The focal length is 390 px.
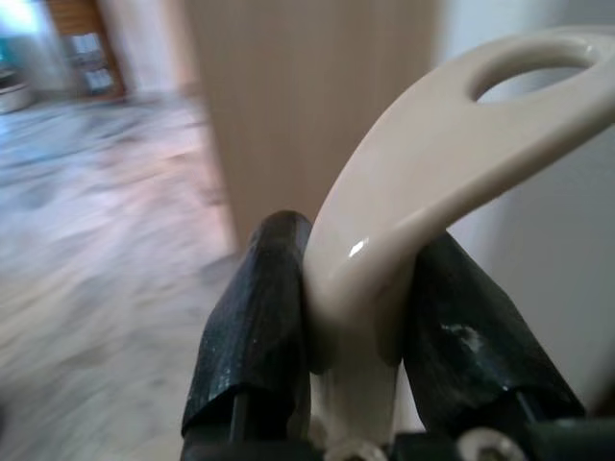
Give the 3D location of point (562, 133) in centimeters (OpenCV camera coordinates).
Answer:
(4.2, -1.5, 6.4)

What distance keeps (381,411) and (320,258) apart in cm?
3.6

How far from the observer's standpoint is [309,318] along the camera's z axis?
2.54 inches

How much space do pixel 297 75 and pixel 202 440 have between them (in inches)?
30.92

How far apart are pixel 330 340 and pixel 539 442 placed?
0.106ft

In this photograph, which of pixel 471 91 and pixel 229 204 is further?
pixel 229 204

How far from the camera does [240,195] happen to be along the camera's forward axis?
893 mm

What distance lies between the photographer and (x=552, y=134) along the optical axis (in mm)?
64

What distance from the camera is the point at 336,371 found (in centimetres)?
6.9

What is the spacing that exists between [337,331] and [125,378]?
1039 millimetres

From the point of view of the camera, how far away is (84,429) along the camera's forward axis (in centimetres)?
84.0

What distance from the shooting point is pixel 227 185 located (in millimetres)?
887

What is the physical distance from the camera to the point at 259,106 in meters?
0.80

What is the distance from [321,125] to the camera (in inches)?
31.31

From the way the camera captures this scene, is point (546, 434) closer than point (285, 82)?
Yes

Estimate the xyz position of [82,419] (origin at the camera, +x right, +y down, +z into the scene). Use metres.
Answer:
(-0.502, 0.430, 0.861)

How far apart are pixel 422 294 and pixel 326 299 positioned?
15 millimetres

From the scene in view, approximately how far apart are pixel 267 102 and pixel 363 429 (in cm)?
78.1

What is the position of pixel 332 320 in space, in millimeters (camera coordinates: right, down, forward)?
(4, 15, 63)

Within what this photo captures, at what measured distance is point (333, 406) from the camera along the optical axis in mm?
76
